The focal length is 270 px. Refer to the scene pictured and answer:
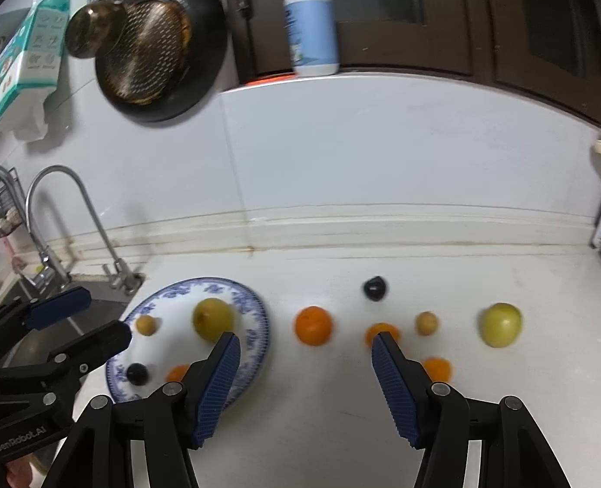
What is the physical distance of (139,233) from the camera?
44.6 cm

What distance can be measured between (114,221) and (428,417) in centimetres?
57.4

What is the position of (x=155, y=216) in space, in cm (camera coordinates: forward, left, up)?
(43.1, 26.0, 5.3)

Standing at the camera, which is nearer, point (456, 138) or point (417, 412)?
point (417, 412)

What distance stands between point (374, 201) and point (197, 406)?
356 mm

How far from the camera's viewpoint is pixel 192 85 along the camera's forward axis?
276 millimetres

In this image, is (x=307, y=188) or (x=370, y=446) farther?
(x=307, y=188)

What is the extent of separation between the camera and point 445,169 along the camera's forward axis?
328 millimetres

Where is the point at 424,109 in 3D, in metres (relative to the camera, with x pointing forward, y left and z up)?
(0.287, -0.157, 0.177)

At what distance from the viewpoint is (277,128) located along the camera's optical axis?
1.080ft

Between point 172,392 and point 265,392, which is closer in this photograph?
point 172,392

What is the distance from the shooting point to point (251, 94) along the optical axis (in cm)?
30.4

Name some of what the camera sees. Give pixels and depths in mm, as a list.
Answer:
- counter (311, 434): 186 mm

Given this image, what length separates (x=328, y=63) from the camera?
28.4 centimetres

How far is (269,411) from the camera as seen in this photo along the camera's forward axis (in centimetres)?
20.9

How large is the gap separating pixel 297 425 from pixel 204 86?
39.2 centimetres

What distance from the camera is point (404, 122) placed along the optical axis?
303 mm

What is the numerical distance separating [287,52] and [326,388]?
428mm
